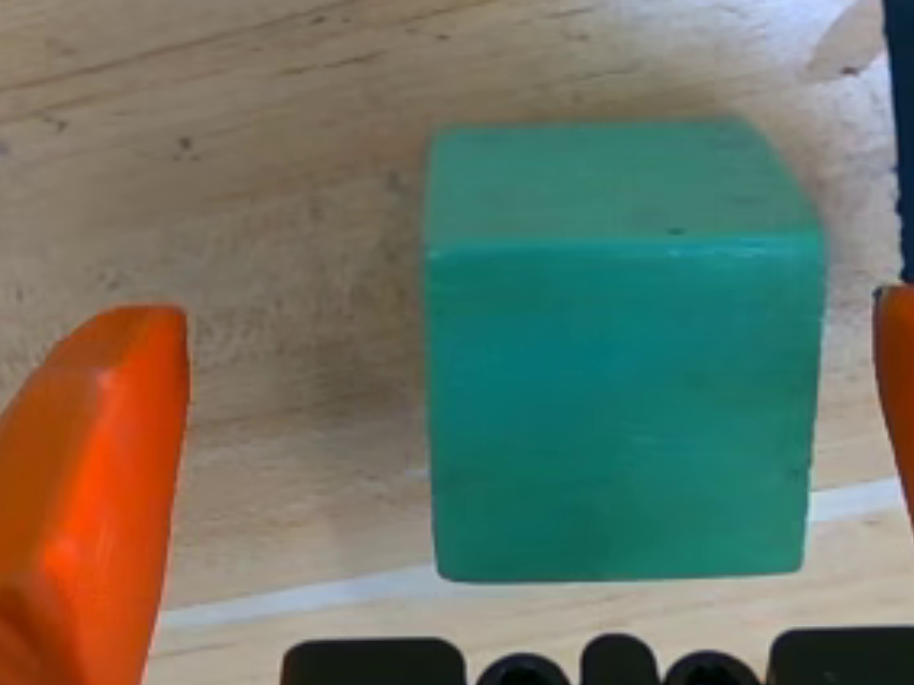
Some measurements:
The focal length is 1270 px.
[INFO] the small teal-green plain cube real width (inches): 1.6
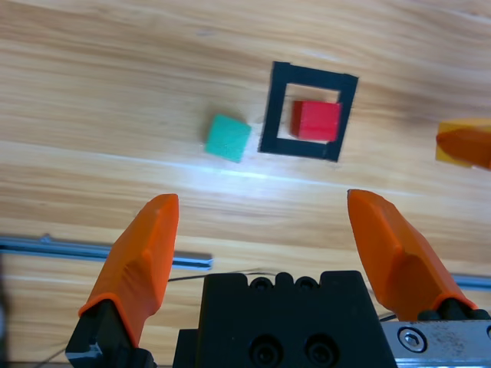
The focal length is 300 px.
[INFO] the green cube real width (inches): 1.6
